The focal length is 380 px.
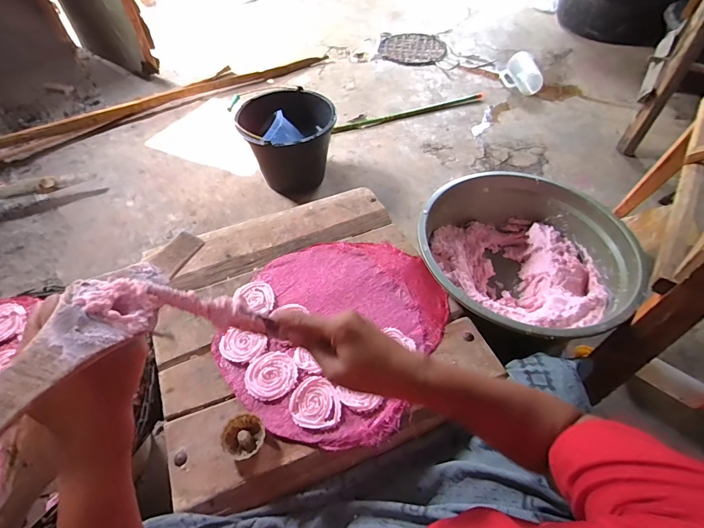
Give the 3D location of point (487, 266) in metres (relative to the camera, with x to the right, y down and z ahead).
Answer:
(0.311, 0.005, 0.877)

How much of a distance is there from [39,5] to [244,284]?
223.4 centimetres

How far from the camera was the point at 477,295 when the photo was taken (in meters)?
0.76

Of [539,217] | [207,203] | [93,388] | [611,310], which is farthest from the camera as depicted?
[207,203]

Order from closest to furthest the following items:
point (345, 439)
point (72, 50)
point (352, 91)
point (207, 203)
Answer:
1. point (345, 439)
2. point (207, 203)
3. point (352, 91)
4. point (72, 50)

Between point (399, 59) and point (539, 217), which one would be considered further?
point (399, 59)

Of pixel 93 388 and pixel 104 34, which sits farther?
pixel 104 34

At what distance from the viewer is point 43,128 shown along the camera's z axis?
1571 mm

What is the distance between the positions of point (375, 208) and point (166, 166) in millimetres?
1030

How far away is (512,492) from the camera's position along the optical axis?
20.31 inches

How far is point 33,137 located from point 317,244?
155.4cm

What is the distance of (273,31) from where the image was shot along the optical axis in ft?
7.45

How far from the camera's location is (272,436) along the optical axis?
550mm

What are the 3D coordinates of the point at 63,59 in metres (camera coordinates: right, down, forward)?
(-1.468, -1.043, 1.949)

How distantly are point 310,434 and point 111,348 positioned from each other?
13.42 inches

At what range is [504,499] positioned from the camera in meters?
0.52

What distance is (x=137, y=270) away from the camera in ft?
1.18

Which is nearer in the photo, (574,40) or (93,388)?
(93,388)

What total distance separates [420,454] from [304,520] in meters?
0.19

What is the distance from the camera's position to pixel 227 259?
2.513 feet

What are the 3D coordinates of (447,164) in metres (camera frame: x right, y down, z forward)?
(0.369, -0.385, 1.475)

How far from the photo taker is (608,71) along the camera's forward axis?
1714mm

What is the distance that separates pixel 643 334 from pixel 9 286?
1604 mm
